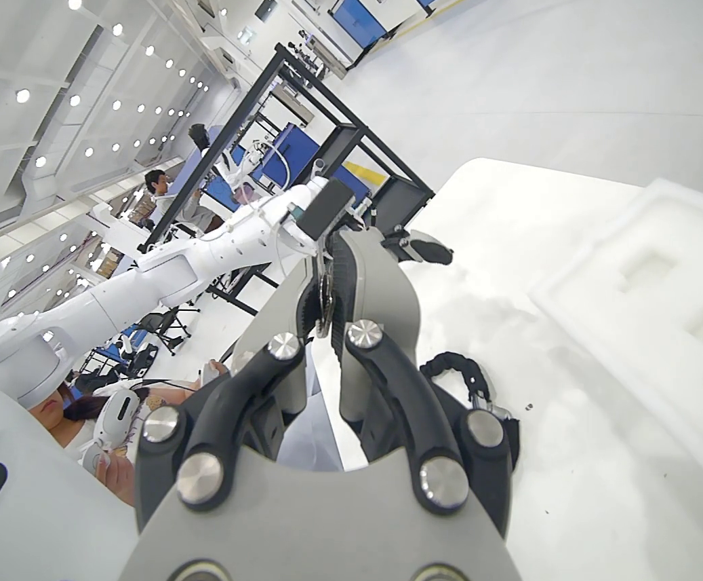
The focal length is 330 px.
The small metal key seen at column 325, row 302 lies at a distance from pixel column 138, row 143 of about 23ft.
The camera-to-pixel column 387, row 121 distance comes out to 10ft.
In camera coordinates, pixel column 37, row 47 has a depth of 9ft.
